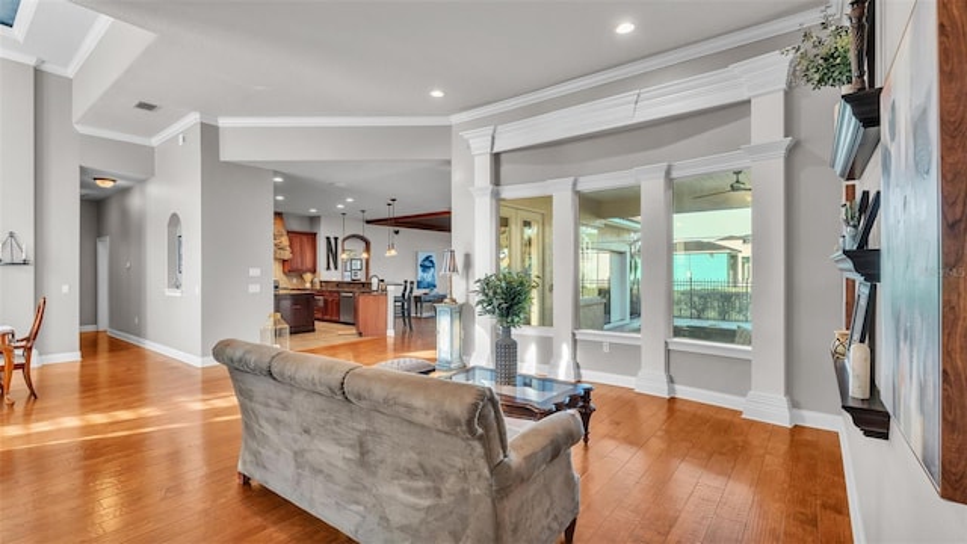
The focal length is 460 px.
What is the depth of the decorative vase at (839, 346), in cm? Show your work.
Edge pixels: (841, 330), (838, 358)
Actual size ≈ 15.2 cm
Size in the image = √((841 − 838)² + (358 − 330)²) = 28 px
Depth = focal length × actual size ÷ size in the image = 460 × 15.2 ÷ 28 = 249.7 cm
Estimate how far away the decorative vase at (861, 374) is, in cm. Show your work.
Edge pixels: (859, 342), (859, 399)
Actual size ≈ 20.3 cm
Size in the image = 399 − 342 = 57 px
Depth = focal length × actual size ÷ size in the image = 460 × 20.3 ÷ 57 = 163.8 cm
